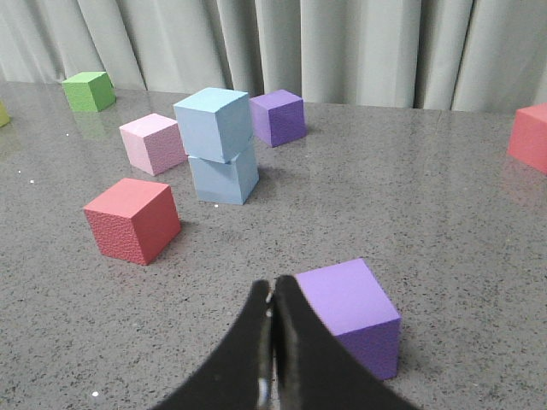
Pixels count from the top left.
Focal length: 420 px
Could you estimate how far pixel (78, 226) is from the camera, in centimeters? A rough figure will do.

50

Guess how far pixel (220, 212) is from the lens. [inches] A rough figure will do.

19

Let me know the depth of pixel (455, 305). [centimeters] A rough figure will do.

35

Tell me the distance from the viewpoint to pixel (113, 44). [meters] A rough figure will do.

0.87

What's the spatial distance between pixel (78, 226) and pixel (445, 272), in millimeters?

401

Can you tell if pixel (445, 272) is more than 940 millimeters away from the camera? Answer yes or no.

No.

